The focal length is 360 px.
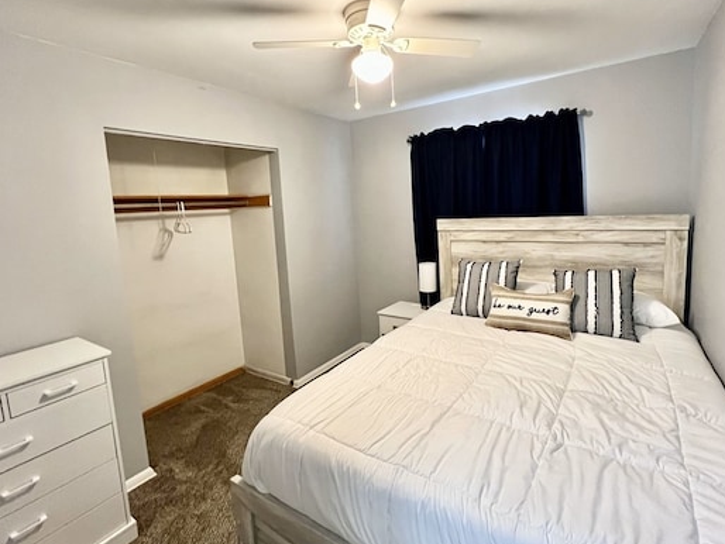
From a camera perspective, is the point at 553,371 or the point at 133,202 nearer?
the point at 553,371

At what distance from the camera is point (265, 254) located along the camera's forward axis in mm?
3223

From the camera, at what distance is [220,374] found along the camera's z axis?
3.47m

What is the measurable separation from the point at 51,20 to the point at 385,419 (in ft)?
7.12

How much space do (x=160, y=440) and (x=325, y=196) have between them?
7.36 ft

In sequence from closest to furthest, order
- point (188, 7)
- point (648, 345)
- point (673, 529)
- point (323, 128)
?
point (673, 529), point (188, 7), point (648, 345), point (323, 128)

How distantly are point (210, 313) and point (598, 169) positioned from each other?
3.35m

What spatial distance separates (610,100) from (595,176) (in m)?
0.51

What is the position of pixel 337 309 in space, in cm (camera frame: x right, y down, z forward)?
(-23, 36, 363)

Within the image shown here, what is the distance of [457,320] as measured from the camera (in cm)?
242

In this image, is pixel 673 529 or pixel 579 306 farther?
pixel 579 306

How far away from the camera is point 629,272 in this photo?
2.07m

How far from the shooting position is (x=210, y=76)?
89.4 inches

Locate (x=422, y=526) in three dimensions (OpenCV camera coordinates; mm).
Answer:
(173, 706, 1049)

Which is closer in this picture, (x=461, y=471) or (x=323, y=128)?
(x=461, y=471)

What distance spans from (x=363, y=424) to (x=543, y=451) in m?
0.61

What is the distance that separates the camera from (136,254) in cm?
282

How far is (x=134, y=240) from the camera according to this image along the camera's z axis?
280cm

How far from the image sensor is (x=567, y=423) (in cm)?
128

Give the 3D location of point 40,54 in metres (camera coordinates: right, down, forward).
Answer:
(-1.51, -1.04, 1.74)

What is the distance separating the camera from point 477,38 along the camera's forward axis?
1834 millimetres

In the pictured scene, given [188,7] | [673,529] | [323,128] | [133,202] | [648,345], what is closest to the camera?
[673,529]

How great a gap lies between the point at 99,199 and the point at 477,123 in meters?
2.64
